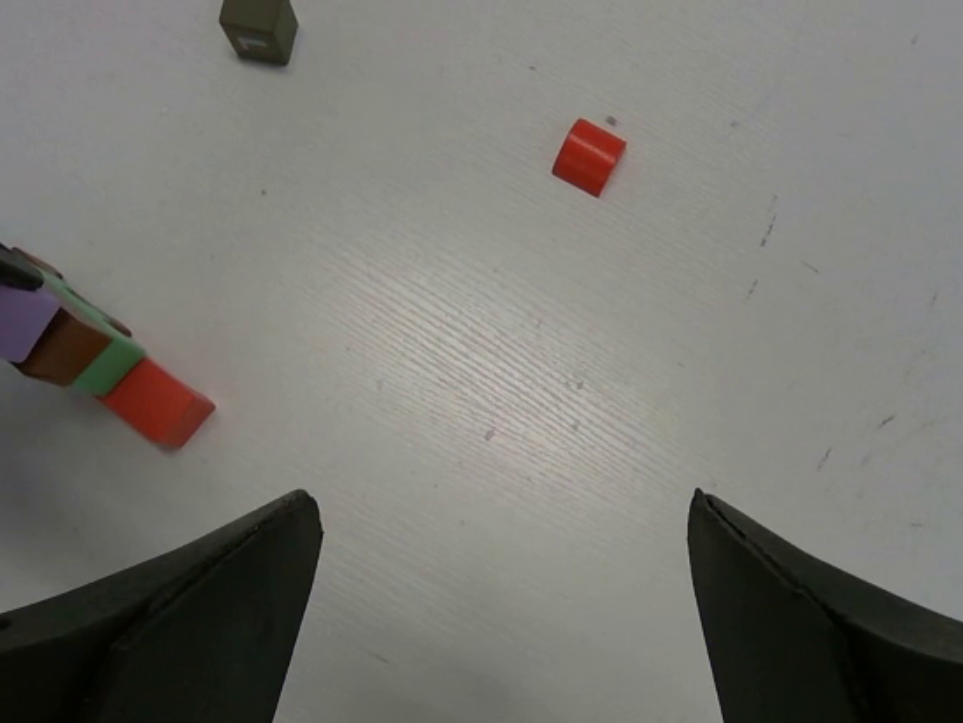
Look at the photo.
(1) Is moving the gripper left a move toward the lilac block seen at (11,316)?
Solution: Yes.
(2) camera frame: the location of the red block seen at (148,399) relative to the lilac block seen at (11,316), as left/right, up/down, forward/back distances?
Solution: Right 0.008 meters, down 0.027 meters and forward 0.078 meters.
(3) For alignment with the gripper, which side of the frame should the green block seen at (123,351) be shifted toward?
Solution: Right.
